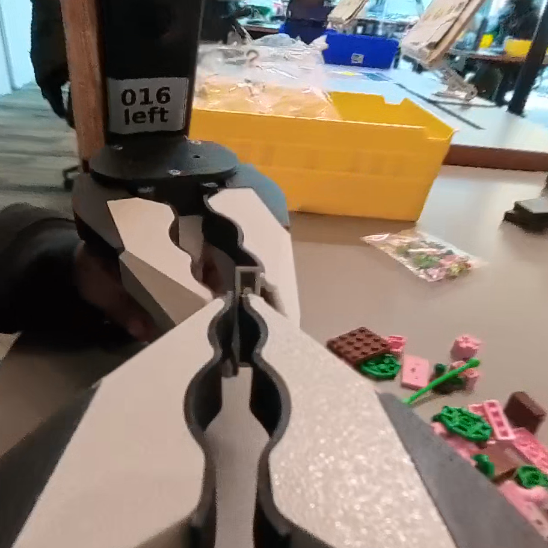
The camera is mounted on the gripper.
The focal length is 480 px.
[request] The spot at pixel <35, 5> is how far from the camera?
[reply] 78.4 inches
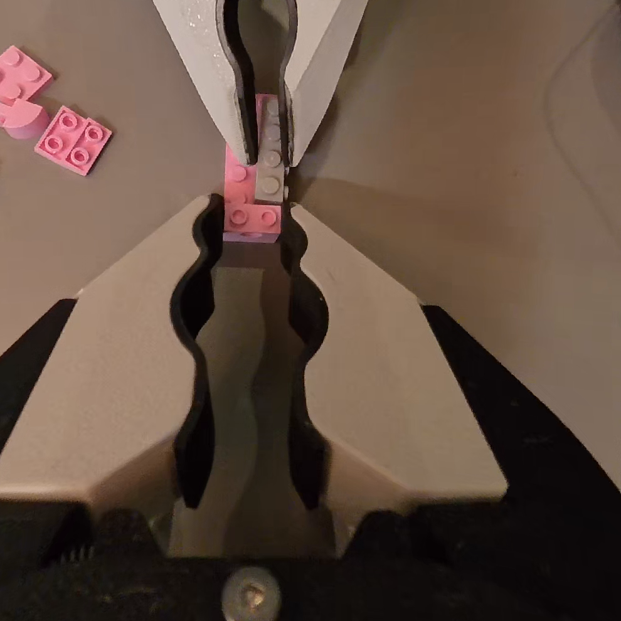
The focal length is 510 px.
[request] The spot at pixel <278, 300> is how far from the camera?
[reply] 5.9 inches
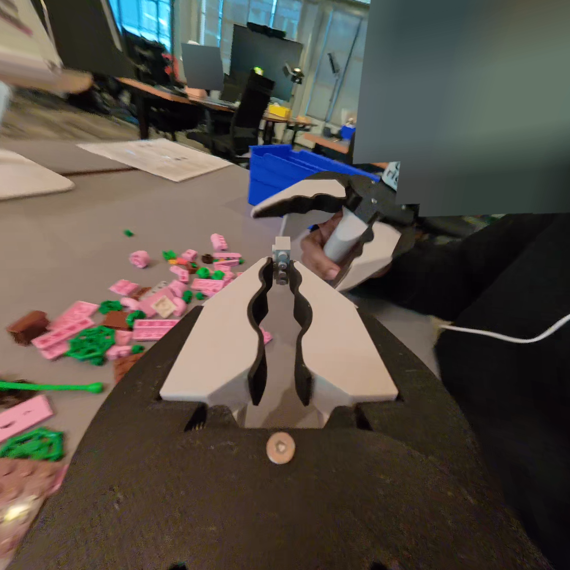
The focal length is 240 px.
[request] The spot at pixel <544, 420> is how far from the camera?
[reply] 6.7 inches
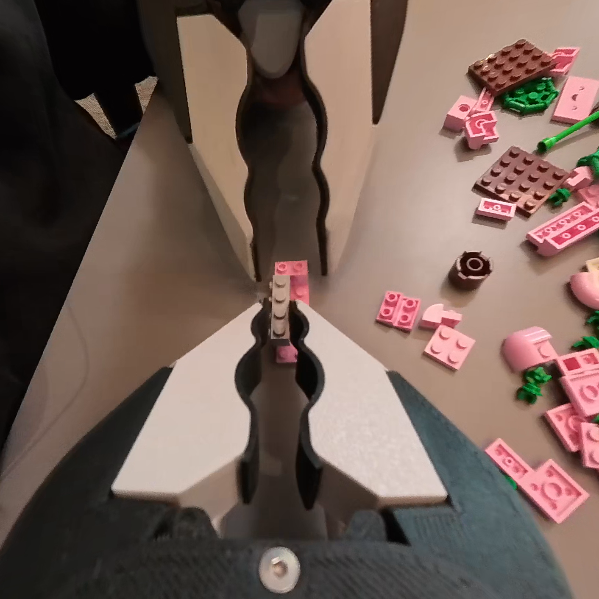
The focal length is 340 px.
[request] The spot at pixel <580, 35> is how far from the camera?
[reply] 9.2 inches
